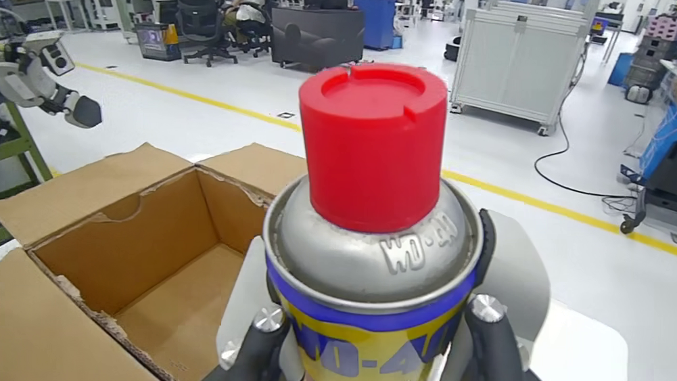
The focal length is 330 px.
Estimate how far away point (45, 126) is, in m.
2.23
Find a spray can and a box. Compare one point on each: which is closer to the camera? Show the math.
Spray can: at (373, 177), depth: about 6.8 cm
Box: at (43, 325), depth: about 26.9 cm
Depths: 6.8 < 26.9
Answer: spray can
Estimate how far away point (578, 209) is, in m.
1.89
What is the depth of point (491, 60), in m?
2.63
